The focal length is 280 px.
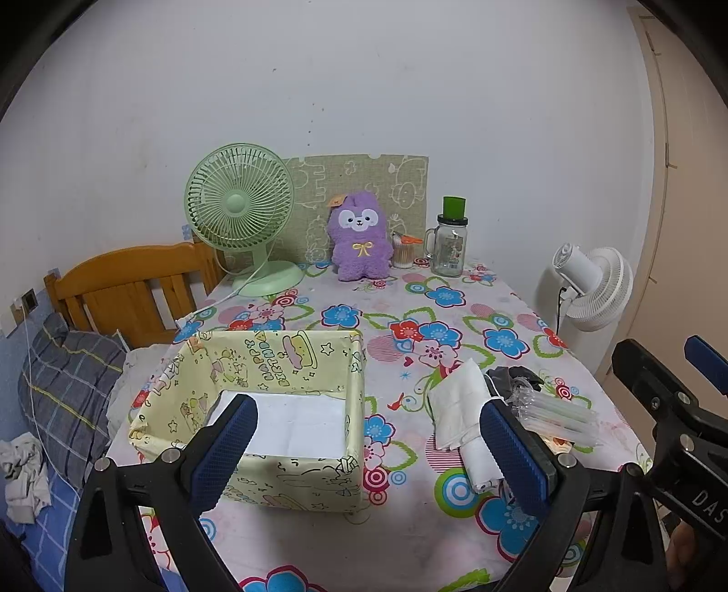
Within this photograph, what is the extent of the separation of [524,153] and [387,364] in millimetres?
730

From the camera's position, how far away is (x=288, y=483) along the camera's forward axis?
16.8 centimetres

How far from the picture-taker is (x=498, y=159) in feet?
2.056

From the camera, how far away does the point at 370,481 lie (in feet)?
0.782

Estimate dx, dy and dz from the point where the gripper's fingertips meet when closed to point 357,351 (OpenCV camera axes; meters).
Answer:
(-0.008, -0.004, 0.129)

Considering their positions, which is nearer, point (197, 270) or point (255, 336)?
point (255, 336)

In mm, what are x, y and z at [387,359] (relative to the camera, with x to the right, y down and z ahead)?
(30, 58, 395)

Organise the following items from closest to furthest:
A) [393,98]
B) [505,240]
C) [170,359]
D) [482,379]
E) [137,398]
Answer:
[482,379] → [137,398] → [170,359] → [393,98] → [505,240]

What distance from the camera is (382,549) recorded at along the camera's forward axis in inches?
6.94

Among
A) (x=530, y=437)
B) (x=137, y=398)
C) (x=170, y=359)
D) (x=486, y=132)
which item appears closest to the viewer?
(x=530, y=437)

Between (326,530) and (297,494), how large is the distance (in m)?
0.055

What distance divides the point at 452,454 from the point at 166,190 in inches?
34.41

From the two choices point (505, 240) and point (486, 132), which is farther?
point (505, 240)

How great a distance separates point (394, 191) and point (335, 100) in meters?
0.286

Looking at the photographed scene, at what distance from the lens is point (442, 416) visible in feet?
0.915

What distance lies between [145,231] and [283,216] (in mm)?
517

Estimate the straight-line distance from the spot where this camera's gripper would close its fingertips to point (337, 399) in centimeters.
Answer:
19.5

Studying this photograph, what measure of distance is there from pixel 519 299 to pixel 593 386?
27.4cm

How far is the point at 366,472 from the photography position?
0.247 meters

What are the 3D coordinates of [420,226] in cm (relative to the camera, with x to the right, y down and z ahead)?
(14.6, -25.0, 72.0)

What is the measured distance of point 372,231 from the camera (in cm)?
60.9

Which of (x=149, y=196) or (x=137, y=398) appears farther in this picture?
(x=149, y=196)

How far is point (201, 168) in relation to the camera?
38.9cm

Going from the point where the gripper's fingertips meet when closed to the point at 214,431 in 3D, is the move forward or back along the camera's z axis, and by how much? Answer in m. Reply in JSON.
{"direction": "back", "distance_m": 0.051}

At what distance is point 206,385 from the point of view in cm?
28.7

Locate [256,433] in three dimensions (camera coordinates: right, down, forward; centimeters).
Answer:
(-12.1, 12.7, 27.4)

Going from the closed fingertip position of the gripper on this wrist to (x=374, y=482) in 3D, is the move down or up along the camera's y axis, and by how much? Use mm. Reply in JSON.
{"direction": "down", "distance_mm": 123}
